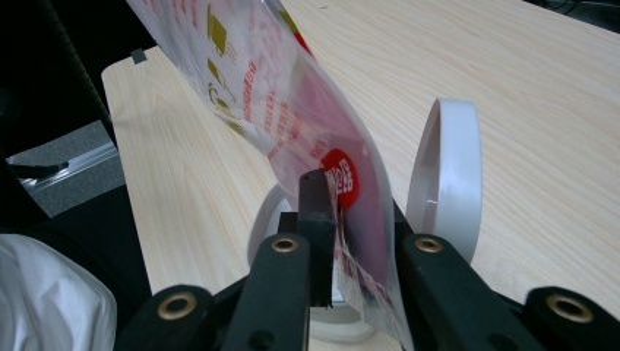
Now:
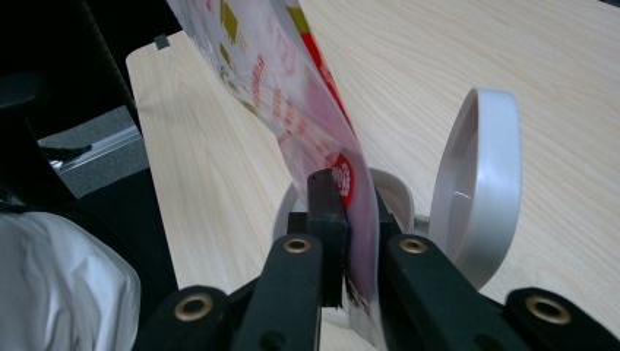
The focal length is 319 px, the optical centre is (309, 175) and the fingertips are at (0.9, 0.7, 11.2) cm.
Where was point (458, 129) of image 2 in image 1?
[427, 139]
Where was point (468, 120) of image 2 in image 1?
[435, 130]
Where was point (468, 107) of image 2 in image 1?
[434, 117]
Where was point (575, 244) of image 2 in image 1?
[548, 247]
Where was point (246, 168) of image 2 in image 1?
[225, 182]
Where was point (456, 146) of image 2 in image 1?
[427, 155]
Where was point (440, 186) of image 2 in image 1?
[414, 194]
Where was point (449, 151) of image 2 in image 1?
[420, 160]
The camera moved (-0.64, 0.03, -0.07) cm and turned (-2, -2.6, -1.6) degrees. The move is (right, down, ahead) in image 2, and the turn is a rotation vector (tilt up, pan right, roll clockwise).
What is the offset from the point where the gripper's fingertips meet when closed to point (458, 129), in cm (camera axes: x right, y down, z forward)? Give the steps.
In image 1: (427, 139)
Lens distortion: small, but the shift is too small to rely on once the turn is undone
Depth by eye ≈ 14.7 cm
Right of the camera = (x - centre x) × depth / focal length = (458 - 309) × 14.7 / 319 = 6.9 cm
Down from the camera = (y - centre y) × depth / focal length = (129 - 175) × 14.7 / 319 = -2.1 cm
From the fingertips = (right, down, depth) - fingertips = (6.9, -2.1, 14.7) - (0.9, 0.7, 11.2) = (6.0, -2.8, 3.5) cm
Between the fingers? no
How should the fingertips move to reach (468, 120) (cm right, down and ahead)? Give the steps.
In image 1: (435, 130)
Lens distortion: small
With the camera's turn undone = (435, 130) rotated by (2, 2.6, 1.6) degrees = (454, 121)
Disparity in x = 454 - 468 = -14 px
Pixels from centre = 454 - 309 = 145 px
Depth = (focal length × move right - pixels from centre × move ahead) / disparity = (319 × (-0.64) - 145 × (-0.07)) / (-14) = (-204.16 - (-10.15)) / (-14) = -194.01 / (-14) = 13.9 cm
Right of the camera = (x - centre x) × depth / focal length = (468 - 309) × 13.9 / 319 = 6.9 cm
Down from the camera = (y - centre y) × depth / focal length = (120 - 175) × 13.9 / 319 = -2.4 cm
From the fingertips = (right, down, depth) - fingertips = (6.9, -2.4, 13.9) - (0.9, 0.7, 11.2) = (6.0, -3.1, 2.7) cm
Between the fingers? no
